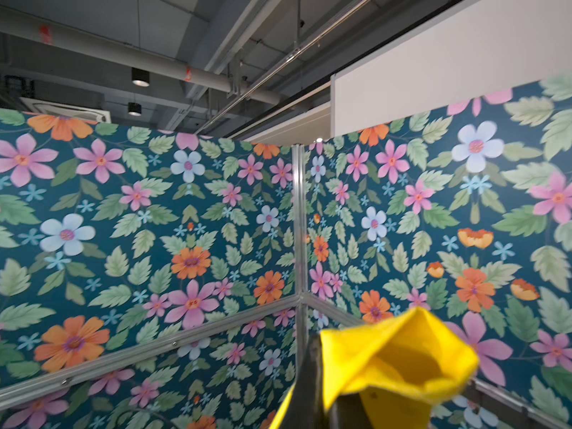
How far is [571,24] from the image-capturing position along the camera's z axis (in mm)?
365

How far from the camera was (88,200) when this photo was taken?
65.0cm

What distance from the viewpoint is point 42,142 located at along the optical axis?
0.606 metres

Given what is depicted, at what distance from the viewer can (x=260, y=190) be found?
87.4 cm

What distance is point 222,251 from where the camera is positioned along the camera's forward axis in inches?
32.32

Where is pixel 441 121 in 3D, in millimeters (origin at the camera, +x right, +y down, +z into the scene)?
(333, -186, 464)

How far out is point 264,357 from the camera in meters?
0.923

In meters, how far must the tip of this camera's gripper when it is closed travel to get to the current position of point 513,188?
0.487

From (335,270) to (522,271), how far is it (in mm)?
503

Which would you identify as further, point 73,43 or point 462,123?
point 73,43

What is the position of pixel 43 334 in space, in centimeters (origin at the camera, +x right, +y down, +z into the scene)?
(-52.3, 24.5, 62.8)

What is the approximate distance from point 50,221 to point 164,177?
23.9 centimetres

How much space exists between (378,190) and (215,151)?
0.511 m

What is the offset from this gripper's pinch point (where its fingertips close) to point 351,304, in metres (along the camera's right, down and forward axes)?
(0.200, 0.220, 0.653)

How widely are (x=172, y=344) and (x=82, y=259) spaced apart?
301 mm

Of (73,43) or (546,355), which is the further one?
(73,43)

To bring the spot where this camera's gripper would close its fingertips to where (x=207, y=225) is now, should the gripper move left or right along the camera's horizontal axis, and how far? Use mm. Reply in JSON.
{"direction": "left", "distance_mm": 248}

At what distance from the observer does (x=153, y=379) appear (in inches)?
29.46

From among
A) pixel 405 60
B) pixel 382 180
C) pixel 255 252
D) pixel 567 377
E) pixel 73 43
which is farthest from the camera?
pixel 73 43

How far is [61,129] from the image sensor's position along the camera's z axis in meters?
0.620

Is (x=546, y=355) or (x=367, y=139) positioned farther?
(x=367, y=139)

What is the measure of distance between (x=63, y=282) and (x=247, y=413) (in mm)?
688

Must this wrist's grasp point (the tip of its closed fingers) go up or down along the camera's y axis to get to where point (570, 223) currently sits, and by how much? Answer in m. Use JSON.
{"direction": "up", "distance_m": 0.033}

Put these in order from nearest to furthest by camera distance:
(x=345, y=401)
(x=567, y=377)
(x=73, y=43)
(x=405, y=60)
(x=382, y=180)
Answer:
(x=345, y=401)
(x=567, y=377)
(x=382, y=180)
(x=405, y=60)
(x=73, y=43)

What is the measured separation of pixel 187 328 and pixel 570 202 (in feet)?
3.050

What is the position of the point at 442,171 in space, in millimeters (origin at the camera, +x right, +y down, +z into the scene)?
(338, -87, 471)

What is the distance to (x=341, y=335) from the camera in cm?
8.5
